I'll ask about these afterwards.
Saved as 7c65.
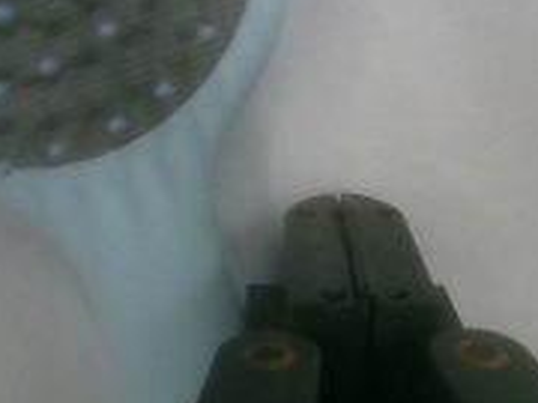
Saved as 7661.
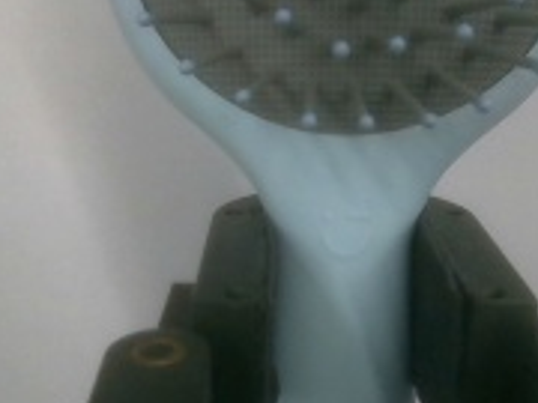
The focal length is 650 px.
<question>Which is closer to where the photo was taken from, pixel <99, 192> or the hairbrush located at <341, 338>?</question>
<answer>the hairbrush located at <341, 338></answer>
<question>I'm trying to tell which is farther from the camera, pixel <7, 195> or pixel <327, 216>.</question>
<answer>pixel <7, 195></answer>
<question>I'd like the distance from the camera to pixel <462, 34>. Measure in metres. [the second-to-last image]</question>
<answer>~0.134 m</answer>
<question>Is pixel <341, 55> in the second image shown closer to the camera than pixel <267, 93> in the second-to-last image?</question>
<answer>yes</answer>
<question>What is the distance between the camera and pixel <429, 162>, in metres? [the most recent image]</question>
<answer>~0.090 m</answer>
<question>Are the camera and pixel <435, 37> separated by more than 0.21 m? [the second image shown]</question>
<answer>no</answer>
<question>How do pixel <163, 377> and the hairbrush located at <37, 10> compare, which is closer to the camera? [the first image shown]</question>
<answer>the hairbrush located at <37, 10></answer>
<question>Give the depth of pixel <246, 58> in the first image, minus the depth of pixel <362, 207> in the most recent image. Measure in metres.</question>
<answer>0.024 m</answer>
